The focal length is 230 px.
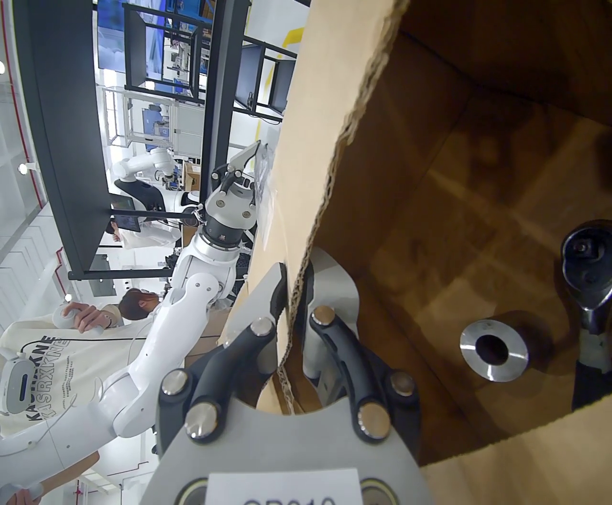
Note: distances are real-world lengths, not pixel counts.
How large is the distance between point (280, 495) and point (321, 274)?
2.61 inches

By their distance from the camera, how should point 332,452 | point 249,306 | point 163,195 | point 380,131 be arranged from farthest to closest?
point 163,195 → point 380,131 → point 249,306 → point 332,452

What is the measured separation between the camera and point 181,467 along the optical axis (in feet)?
0.184

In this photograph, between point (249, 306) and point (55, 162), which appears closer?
point (249, 306)

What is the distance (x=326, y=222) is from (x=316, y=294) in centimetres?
15.9

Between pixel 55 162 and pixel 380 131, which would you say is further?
pixel 55 162

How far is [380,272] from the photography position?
29.7cm

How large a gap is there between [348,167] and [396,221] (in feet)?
0.349

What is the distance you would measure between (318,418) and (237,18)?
54.1cm

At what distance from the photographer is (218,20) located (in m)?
0.545

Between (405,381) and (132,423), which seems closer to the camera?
(405,381)

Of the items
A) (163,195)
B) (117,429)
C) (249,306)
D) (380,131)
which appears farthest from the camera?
(163,195)

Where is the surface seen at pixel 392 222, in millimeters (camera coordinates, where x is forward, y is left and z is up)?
(272, -110, 33)

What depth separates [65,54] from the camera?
1.325ft

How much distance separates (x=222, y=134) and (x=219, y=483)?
0.518 meters

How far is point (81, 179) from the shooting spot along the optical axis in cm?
52.8

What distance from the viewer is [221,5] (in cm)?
52.9

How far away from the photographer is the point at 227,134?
46.1 centimetres

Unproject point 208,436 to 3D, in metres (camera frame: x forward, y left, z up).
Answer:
(0.058, 0.024, -0.048)

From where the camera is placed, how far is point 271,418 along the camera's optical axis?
61 mm

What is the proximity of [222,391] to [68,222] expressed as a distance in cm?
63.9

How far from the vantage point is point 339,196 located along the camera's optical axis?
0.722 ft

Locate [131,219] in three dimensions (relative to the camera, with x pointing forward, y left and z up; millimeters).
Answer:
(1270, 950, 176)
